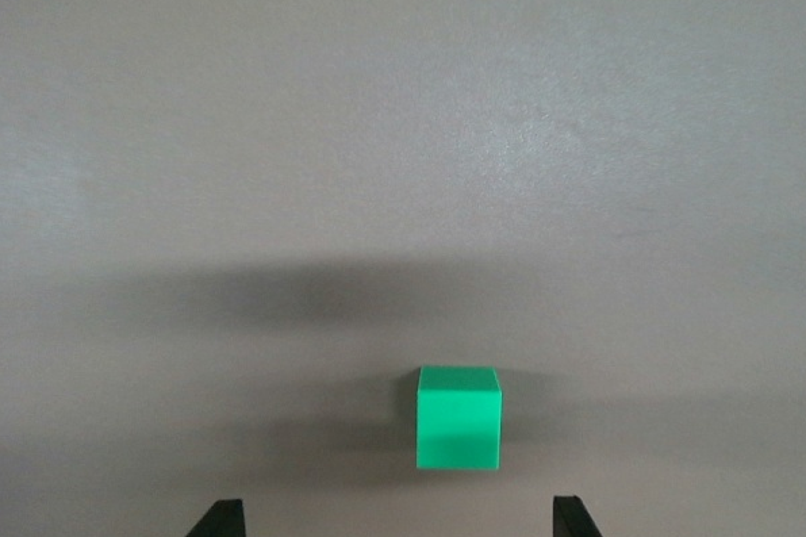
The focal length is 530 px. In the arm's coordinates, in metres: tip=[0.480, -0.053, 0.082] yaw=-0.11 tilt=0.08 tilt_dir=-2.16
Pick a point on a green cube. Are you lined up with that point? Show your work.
Green cube: at (460, 399)
Spot straight below the gripper: (412, 436)
Gap right in the image ≈ 0.020 m
Gap up in the image ≈ 0.015 m
Image right, in the arm's axes = (cos(yaw), sin(yaw)) = (cos(-0.11), sin(-0.11)) = (0.994, -0.110)
Image up, in the arm's axes = (-sin(yaw), cos(yaw)) = (0.110, 0.994)
Move = gap right * image right + gap up * image up = 0.020 * (0.994, -0.110) + 0.015 * (0.110, 0.994) = (0.022, 0.013) m
Goal = tip + move = (0.480, -0.053) + (0.022, 0.013) = (0.502, -0.040) m
Length of the move = sqrt(0.022^2 + 0.013^2) = 0.026 m
Lined up (within 0.02 m)? 0.026 >= 0.02, so no
